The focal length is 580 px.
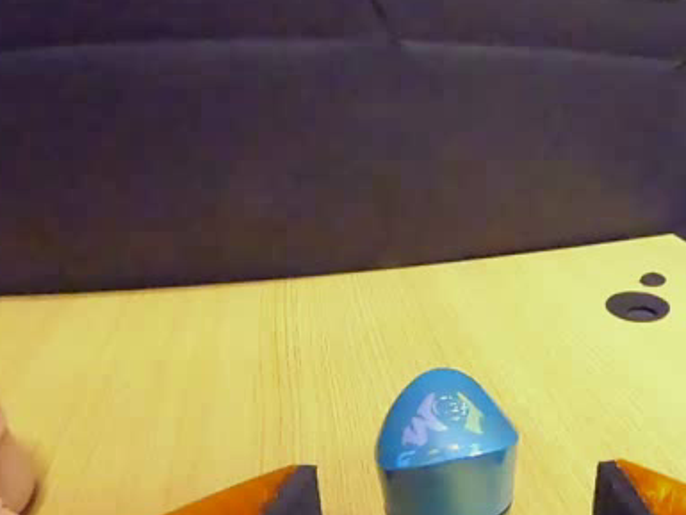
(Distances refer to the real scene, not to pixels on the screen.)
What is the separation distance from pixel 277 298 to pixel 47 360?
20.0 centimetres

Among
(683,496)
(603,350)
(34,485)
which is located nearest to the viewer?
(683,496)

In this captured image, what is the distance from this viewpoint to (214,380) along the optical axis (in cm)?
37.8

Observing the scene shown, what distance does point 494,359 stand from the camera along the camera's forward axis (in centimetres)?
38.0

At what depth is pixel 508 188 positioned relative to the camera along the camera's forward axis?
459 mm

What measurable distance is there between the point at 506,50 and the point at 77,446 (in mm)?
437

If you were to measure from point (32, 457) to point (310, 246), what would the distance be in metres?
0.282

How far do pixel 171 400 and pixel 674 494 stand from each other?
0.320 m

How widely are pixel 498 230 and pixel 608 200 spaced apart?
114 mm

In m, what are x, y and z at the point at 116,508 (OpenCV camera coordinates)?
(-0.132, 0.157, 0.273)

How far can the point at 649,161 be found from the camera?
46.3cm

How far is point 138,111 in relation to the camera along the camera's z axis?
15.36 inches

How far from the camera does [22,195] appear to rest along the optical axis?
410 mm

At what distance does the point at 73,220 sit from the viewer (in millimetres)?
430

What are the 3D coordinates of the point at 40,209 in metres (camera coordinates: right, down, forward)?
(-0.251, -0.038, 0.420)

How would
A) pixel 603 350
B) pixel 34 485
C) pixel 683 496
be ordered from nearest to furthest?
pixel 683 496 < pixel 34 485 < pixel 603 350

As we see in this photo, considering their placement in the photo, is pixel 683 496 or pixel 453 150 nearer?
pixel 683 496

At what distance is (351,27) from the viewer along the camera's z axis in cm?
37.2

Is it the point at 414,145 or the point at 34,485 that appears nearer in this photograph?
the point at 34,485

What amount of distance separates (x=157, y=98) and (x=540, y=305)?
1.128 ft

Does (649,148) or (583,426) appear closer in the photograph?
(583,426)

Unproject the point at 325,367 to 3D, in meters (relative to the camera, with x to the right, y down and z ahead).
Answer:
(-0.014, 0.086, 0.387)

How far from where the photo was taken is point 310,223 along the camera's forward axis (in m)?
0.451
